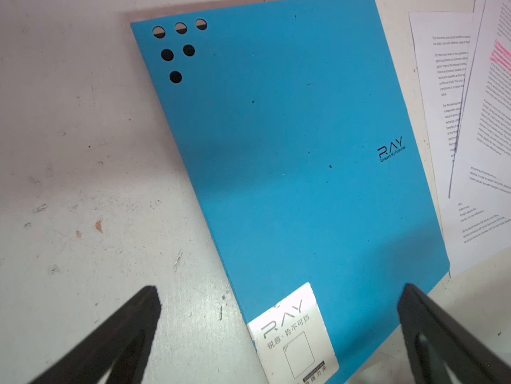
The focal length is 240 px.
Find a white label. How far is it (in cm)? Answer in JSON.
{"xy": [288, 331], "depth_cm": 19.5}
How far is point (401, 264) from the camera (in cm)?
24.2
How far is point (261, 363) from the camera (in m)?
0.192
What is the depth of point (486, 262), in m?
0.311
